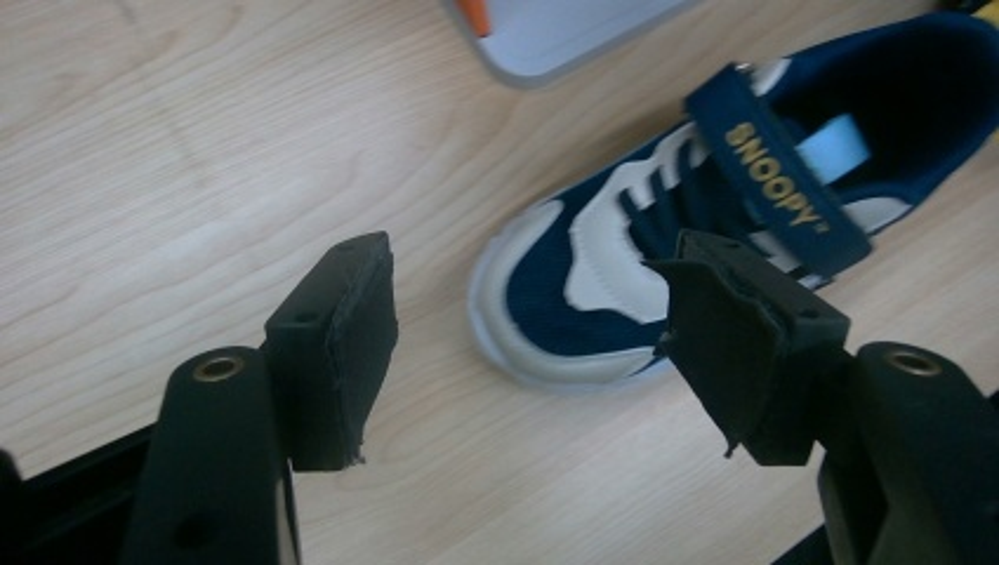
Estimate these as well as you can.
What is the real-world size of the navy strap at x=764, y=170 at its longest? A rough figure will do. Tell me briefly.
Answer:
About 8 centimetres.
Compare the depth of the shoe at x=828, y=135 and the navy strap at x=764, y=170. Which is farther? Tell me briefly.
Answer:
The shoe is further.
